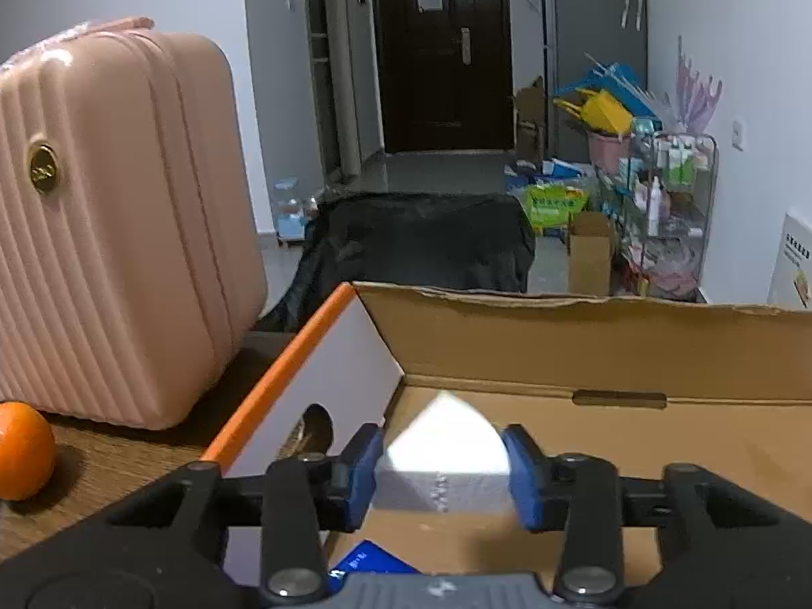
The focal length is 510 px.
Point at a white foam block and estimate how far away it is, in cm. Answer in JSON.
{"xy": [444, 452], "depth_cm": 13.2}
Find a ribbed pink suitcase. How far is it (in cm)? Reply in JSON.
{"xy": [84, 264], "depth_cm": 20.4}
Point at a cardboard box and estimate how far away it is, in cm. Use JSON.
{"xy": [590, 239], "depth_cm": 182.3}
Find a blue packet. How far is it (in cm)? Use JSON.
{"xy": [365, 559], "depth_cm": 17.5}
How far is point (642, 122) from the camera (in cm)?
184.1
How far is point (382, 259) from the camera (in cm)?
106.5
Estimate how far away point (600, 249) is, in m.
1.825
